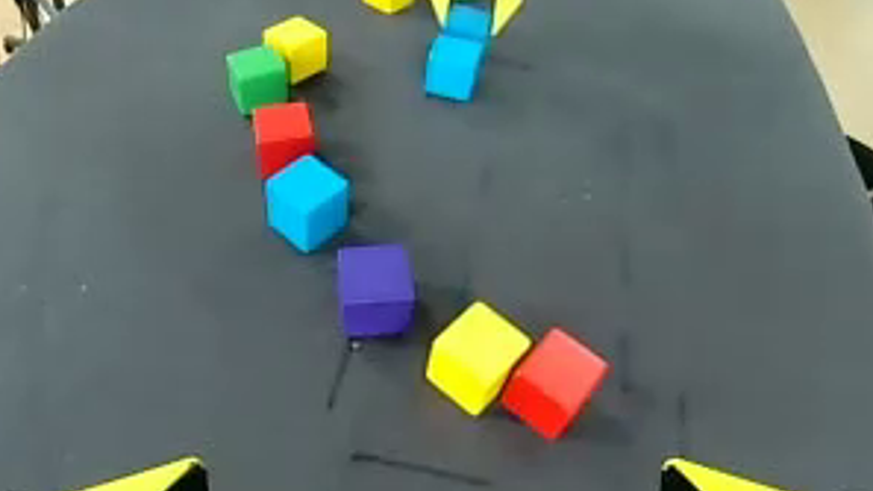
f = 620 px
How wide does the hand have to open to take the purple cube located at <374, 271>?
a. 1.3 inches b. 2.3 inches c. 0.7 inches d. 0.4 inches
a. 1.3 inches
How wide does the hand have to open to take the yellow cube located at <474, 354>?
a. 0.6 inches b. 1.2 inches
b. 1.2 inches
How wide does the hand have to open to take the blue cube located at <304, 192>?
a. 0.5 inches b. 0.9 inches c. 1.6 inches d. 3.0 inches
c. 1.6 inches
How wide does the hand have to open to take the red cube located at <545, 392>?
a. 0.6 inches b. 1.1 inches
b. 1.1 inches
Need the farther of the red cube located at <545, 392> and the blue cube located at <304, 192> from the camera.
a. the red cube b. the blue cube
b. the blue cube
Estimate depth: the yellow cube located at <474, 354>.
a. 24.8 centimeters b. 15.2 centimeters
a. 24.8 centimeters
